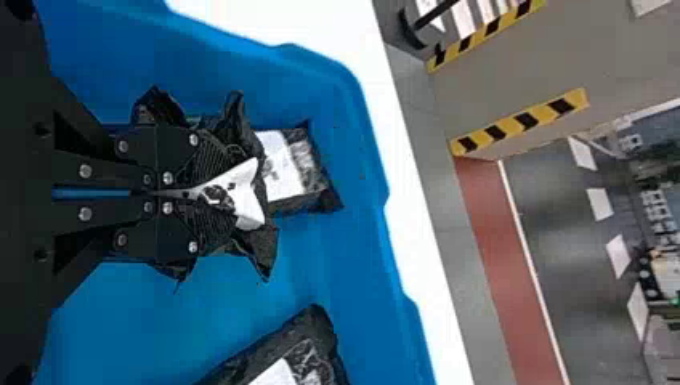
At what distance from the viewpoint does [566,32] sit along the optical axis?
74.39 inches

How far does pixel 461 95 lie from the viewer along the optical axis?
231.1cm

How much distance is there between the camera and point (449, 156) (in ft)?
7.682

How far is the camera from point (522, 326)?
248.3cm

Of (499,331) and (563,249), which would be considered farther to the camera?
(563,249)

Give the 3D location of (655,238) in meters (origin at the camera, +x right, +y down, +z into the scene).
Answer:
(9.084, 1.390, 10.133)

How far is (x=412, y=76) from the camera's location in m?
2.302

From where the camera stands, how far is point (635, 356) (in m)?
4.649

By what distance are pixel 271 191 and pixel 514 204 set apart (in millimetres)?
3217

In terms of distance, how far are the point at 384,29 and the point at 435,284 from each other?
2.167 m

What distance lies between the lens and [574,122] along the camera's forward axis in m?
2.206

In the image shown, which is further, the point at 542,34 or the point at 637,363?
the point at 637,363

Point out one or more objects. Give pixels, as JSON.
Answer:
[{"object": "crumpled black packet", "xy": [249, 193]}]

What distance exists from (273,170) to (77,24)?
0.469ft

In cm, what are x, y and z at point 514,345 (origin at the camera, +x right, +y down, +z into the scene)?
(112.9, 103.9, 231.7)

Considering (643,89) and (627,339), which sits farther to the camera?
(627,339)

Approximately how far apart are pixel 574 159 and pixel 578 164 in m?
0.189

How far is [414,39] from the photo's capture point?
2.472 m
